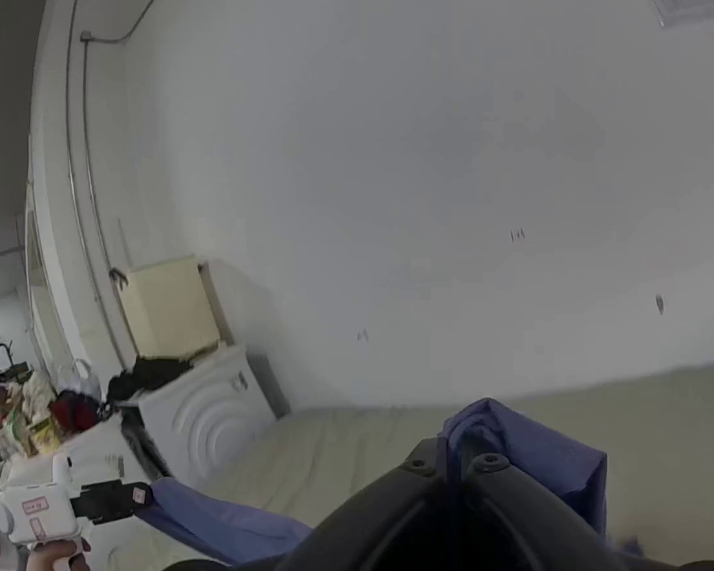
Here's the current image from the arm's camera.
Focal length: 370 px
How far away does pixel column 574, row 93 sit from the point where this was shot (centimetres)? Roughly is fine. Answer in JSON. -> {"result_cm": 73}
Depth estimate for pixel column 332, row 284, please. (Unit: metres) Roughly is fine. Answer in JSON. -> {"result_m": 1.35}
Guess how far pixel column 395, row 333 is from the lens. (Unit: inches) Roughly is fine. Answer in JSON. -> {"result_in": 49}
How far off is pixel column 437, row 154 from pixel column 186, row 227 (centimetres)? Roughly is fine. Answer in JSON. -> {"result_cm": 147}
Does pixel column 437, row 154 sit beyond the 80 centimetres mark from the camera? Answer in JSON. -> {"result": true}
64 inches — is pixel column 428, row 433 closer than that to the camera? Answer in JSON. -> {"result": true}
